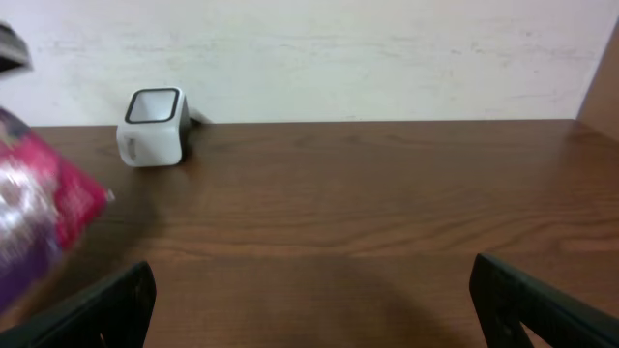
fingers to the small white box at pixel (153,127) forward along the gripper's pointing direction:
361 millimeters.
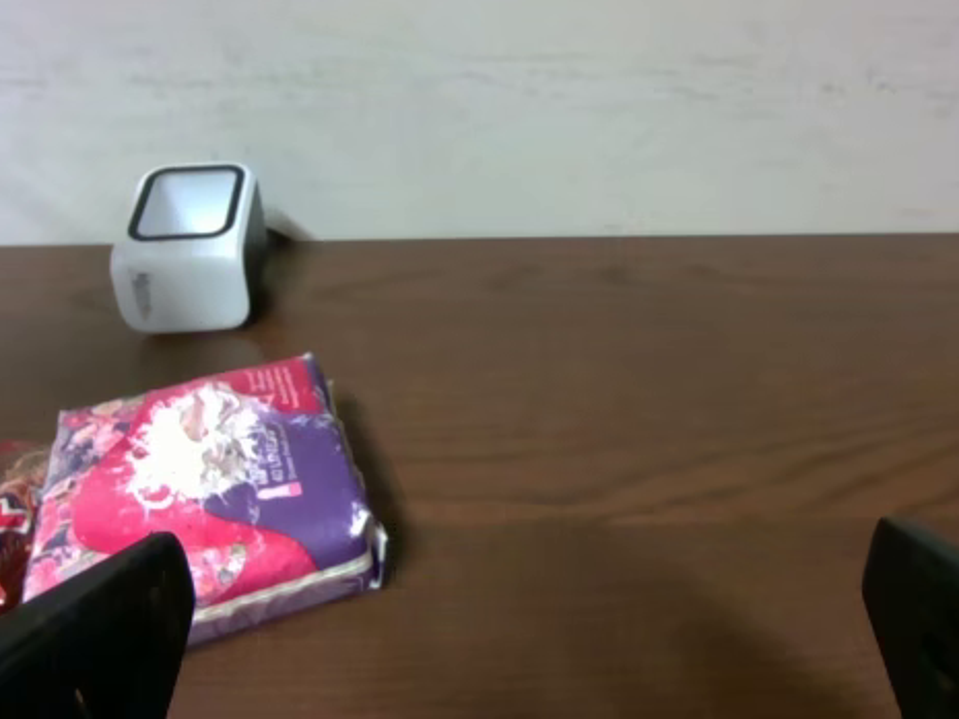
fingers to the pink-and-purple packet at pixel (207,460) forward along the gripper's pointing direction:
151 millimeters.
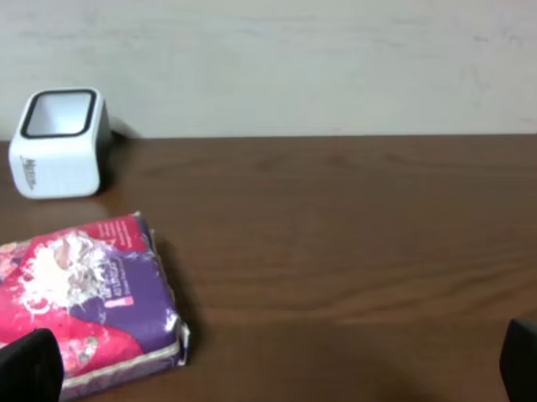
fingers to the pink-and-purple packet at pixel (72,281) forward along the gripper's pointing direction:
152 millimeters.
